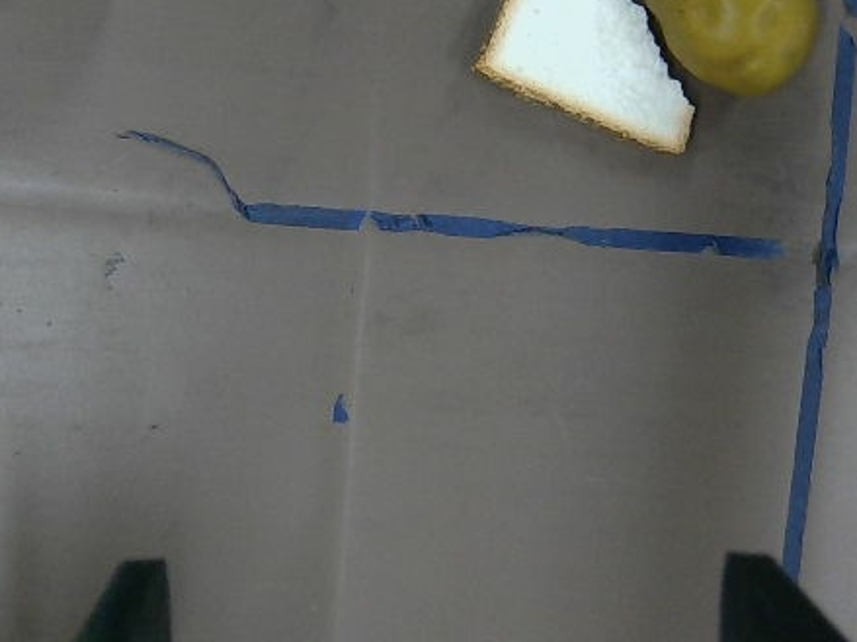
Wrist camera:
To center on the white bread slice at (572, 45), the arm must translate right.
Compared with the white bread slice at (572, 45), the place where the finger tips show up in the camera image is lower.
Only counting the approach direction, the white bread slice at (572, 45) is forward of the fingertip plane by 28.5cm.
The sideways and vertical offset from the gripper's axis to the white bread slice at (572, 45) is 8.1cm to the right and 12.5cm up.
